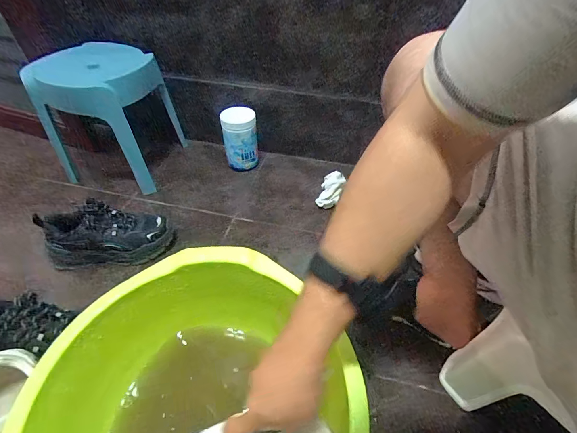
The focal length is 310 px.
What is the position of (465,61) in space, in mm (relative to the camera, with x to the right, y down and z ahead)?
(123, -108, 218)

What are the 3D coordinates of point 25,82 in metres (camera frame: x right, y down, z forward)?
(-0.565, -0.288, 0.675)

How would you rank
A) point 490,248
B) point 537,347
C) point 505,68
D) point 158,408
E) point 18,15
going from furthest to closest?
point 18,15 → point 158,408 → point 490,248 → point 537,347 → point 505,68

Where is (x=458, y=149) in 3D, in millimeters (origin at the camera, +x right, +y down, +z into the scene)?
(138, -54, 255)

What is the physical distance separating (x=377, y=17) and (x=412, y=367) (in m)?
0.722

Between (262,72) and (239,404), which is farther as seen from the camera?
(262,72)

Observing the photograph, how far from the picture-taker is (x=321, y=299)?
0.914ft

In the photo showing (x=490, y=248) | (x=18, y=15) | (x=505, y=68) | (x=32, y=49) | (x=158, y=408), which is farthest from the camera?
(x=32, y=49)

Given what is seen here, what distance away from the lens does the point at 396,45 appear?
0.772 metres

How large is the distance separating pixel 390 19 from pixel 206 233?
0.652 meters

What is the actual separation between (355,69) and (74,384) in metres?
0.845

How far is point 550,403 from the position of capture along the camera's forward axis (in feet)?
1.213

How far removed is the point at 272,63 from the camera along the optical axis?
0.837m

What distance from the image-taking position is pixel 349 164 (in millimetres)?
971

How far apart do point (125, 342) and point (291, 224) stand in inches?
17.80

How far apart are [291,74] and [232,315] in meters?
0.648

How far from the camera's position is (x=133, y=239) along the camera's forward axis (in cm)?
68.5

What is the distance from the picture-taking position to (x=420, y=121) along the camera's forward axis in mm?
254

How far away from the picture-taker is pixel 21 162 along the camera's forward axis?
3.041 feet

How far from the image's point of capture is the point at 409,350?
57.5cm

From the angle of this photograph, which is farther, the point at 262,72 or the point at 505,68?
the point at 262,72

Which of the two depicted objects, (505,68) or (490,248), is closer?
(505,68)

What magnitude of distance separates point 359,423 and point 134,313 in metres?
0.351
